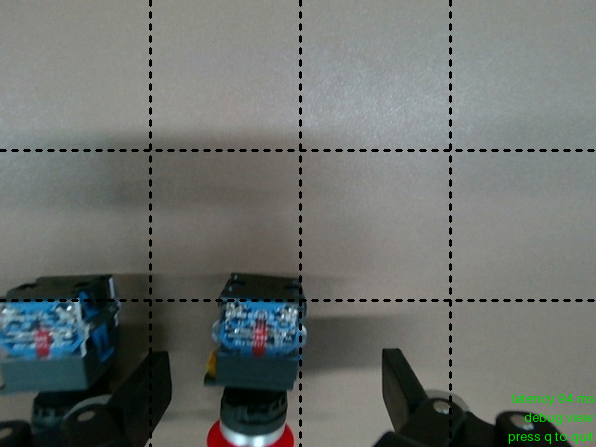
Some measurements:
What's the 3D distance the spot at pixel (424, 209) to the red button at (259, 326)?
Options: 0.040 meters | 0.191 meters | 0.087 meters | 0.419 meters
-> 0.087 meters
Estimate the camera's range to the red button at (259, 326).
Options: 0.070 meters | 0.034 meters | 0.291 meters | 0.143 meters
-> 0.143 meters
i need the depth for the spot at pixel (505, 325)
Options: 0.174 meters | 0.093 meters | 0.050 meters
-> 0.174 meters
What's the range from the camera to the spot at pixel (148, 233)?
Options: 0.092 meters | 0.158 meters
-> 0.158 meters
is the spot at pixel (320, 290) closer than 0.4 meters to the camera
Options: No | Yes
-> Yes
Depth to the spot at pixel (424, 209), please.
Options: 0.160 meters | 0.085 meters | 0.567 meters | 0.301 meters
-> 0.160 meters
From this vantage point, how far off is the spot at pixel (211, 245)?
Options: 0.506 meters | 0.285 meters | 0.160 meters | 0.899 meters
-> 0.160 meters
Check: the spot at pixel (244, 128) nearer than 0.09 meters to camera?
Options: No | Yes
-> No
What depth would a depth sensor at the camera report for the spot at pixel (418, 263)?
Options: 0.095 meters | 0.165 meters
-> 0.165 meters
